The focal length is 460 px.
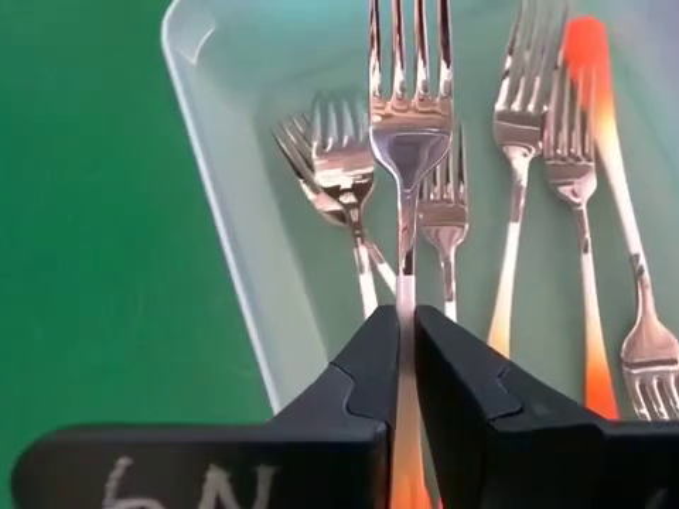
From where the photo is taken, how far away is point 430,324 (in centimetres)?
9.3

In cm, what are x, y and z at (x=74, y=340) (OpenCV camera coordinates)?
(-12.6, 4.1, 22.8)

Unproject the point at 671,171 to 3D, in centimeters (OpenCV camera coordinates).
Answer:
(14.7, -3.7, 19.2)

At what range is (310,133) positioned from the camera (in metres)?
0.21

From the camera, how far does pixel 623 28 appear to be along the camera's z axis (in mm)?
200

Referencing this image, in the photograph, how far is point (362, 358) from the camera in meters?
0.08

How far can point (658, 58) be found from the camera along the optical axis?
0.20 meters

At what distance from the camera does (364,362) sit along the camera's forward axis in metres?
0.07

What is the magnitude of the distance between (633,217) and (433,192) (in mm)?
87

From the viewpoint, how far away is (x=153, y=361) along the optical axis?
0.723ft

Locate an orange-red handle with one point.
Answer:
[409,474]

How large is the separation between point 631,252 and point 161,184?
22.1 cm

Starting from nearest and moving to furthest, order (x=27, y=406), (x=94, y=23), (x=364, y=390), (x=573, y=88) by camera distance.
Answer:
1. (x=364, y=390)
2. (x=573, y=88)
3. (x=27, y=406)
4. (x=94, y=23)

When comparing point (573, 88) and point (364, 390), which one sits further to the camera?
point (573, 88)

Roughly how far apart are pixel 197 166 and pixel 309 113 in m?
0.06

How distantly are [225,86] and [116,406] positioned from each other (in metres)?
0.16

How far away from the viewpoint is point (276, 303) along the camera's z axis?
213 millimetres

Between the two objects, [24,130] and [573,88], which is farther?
[24,130]
